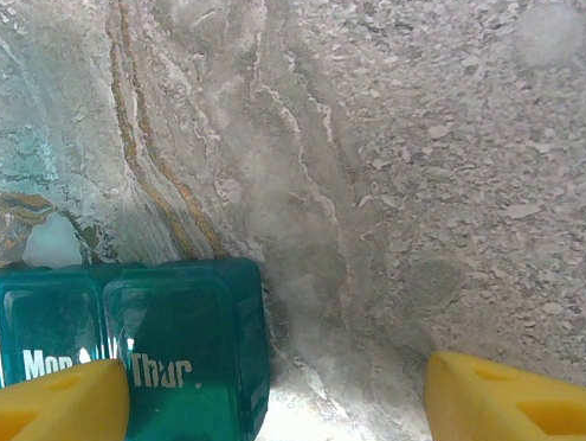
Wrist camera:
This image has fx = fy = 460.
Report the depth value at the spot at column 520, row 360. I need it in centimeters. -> Depth: 9.8 centimeters.
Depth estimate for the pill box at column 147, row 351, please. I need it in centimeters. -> I'd say 9.0 centimeters.
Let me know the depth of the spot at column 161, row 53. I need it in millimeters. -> Somewhere near 110 millimeters.
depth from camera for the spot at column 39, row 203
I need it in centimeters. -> 12.3 centimeters.
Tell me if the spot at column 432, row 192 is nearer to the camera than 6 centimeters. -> no
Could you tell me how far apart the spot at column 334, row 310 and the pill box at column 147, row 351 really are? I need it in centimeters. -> Approximately 4.2 centimeters.
